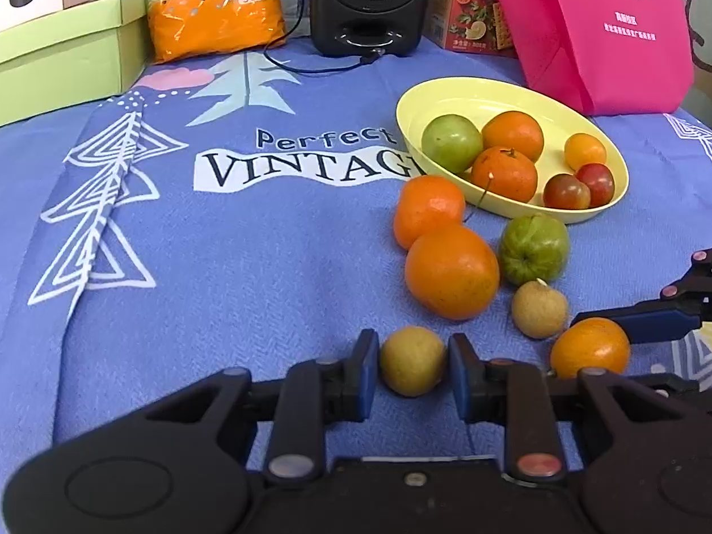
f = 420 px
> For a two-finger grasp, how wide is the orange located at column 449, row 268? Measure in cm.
Approx. 4.2 centimetres.
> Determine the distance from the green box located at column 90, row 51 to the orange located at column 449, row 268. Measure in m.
Approx. 0.359 metres.
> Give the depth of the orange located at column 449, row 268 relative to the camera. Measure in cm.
Approx. 17.2 centimetres.
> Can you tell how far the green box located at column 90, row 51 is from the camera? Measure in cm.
Approx. 26.2 centimetres.
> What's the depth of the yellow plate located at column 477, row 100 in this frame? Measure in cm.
Approx. 36.9 centimetres.
